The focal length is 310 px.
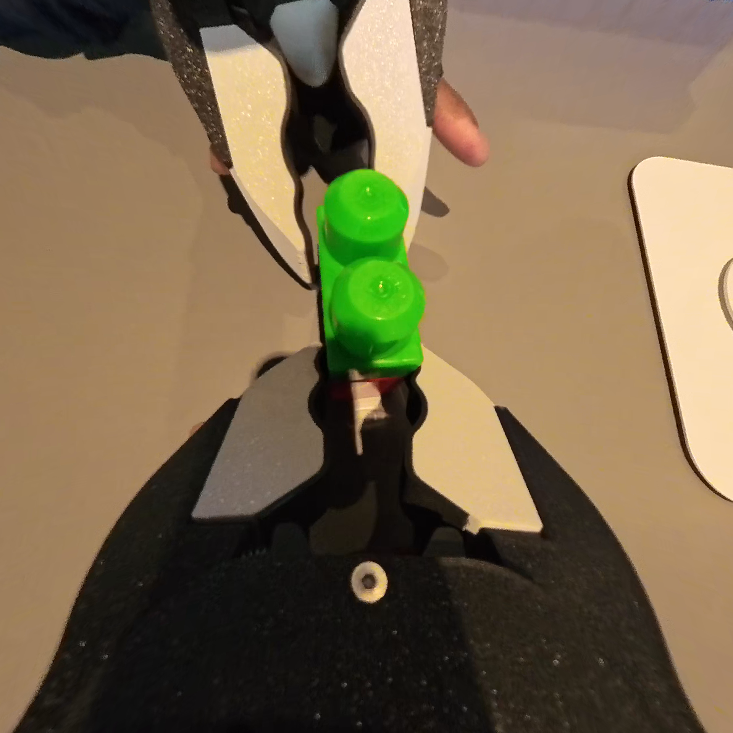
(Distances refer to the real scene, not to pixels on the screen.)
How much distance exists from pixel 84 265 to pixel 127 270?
2.1 cm

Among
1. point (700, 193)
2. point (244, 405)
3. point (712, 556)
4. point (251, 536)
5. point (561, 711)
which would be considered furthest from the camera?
point (700, 193)

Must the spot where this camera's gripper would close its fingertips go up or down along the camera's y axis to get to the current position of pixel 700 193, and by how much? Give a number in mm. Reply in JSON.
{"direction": "up", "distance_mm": 111}

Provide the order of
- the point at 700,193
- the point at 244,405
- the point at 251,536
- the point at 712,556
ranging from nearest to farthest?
the point at 251,536, the point at 244,405, the point at 712,556, the point at 700,193

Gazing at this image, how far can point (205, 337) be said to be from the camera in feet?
0.504

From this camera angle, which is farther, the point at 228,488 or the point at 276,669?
the point at 228,488

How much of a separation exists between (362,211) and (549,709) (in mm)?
105

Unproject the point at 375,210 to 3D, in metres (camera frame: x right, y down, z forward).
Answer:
(0.003, -0.045, 0.090)

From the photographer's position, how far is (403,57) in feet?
0.370

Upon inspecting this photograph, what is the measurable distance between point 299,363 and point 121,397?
9.5cm

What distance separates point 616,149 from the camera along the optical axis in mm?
221

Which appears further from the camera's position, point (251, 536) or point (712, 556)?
point (712, 556)

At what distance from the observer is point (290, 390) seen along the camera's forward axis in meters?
0.098

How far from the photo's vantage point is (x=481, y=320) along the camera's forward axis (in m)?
0.173

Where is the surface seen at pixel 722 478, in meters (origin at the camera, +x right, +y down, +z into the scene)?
(0.184, 0.058, 0.159)

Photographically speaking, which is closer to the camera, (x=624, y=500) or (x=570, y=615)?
(x=570, y=615)

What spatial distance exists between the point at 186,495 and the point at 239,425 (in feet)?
0.071

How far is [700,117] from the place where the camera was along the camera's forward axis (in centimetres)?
24.0

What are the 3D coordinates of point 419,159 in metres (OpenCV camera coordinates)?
(0.022, -0.086, 0.128)

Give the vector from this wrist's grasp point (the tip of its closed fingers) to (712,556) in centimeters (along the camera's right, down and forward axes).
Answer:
(16.9, 10.1, 0.6)

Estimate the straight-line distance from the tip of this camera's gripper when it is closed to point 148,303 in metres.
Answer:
0.113

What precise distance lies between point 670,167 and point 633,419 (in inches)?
7.46

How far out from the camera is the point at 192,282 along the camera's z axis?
6.31 inches

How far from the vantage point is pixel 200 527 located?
6.1 centimetres

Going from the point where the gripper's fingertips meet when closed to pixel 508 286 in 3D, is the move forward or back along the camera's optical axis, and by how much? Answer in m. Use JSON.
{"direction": "forward", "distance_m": 0.036}

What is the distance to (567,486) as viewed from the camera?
0.071m

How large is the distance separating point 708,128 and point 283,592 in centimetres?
40.1
